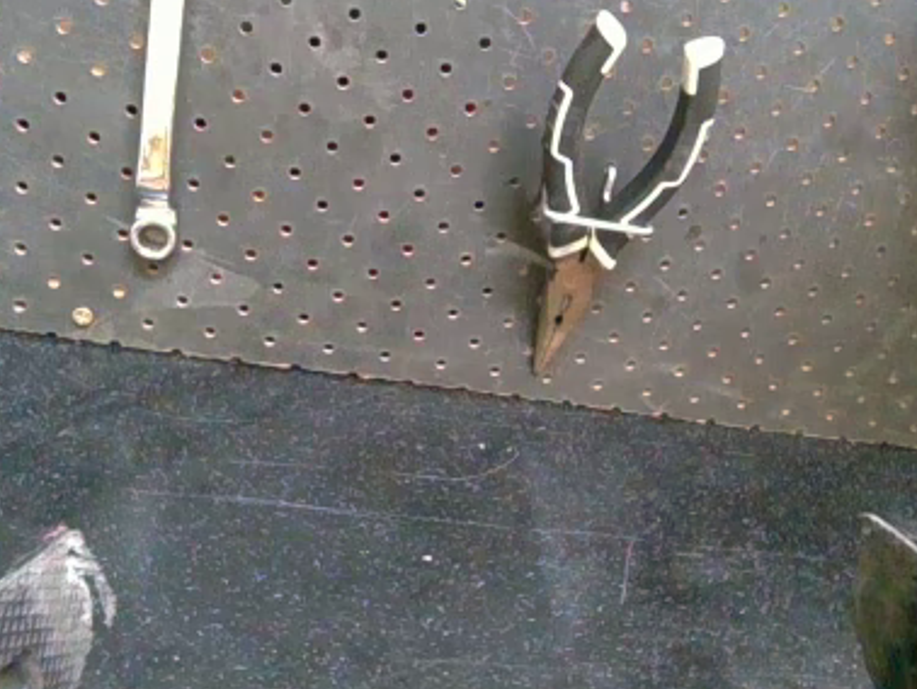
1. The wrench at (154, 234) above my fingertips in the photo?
Yes.
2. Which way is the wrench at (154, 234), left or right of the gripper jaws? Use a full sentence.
Relative to the end effector, the wrench at (154, 234) falls on the left.
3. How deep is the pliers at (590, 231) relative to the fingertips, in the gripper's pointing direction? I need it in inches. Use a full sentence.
Counting only the direction the gripper points, the pliers at (590, 231) is ahead of the jaw tips by 9.3 inches.
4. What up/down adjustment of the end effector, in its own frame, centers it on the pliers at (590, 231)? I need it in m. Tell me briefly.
You'd move 0.054 metres down.
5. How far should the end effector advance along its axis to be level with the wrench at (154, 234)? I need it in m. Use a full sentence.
Along the gripper's pointing direction, the wrench at (154, 234) lies ahead of the fingertips by 0.225 metres.
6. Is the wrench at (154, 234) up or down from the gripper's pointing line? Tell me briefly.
It's down.
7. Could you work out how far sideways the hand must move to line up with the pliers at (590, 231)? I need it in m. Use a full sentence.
The left/right displacement of the pliers at (590, 231) relative to the tool tip is 0.043 metres right.
